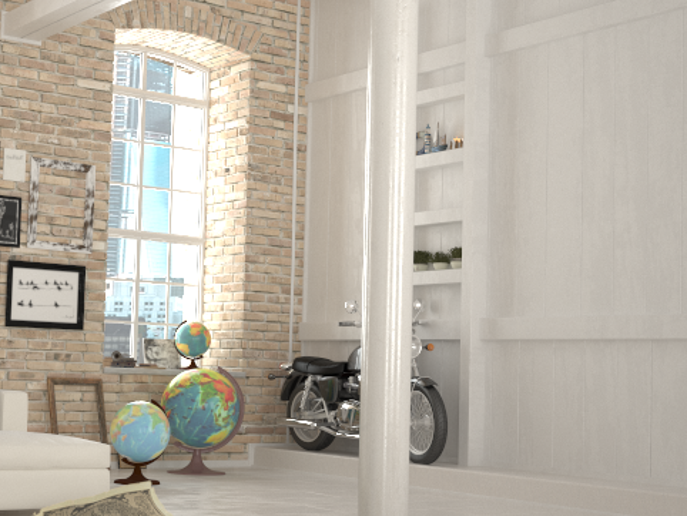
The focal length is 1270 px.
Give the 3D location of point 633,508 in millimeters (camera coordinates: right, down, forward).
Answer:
(1811, 1586, 8339)

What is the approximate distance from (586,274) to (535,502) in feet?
5.61

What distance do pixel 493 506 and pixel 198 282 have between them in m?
4.29

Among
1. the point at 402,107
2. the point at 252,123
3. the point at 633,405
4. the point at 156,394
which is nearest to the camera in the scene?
the point at 402,107

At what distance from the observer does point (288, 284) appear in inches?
464

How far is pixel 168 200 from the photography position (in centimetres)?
1181

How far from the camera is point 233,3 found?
11.5 metres

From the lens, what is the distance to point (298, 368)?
11.1 m

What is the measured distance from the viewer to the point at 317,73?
39.5 feet

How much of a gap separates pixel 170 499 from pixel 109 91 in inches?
158

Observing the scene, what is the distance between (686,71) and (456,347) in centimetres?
278

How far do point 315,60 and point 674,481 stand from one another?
17.4 ft

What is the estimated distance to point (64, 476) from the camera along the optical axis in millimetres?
6673

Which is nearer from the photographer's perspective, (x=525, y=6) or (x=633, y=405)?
(x=633, y=405)

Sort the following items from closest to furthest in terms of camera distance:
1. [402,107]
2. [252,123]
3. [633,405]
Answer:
1. [402,107]
2. [633,405]
3. [252,123]

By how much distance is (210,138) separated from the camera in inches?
475

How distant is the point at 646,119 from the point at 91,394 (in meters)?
4.79

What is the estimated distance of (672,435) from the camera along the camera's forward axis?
8.84 metres

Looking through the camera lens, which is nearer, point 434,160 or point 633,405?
point 633,405

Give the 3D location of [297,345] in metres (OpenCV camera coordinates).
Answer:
(-0.44, 0.81, 11.81)

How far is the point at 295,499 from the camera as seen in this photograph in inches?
335

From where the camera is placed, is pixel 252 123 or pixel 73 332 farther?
pixel 252 123

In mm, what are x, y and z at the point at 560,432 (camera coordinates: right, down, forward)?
(1560, 1275, 9540)
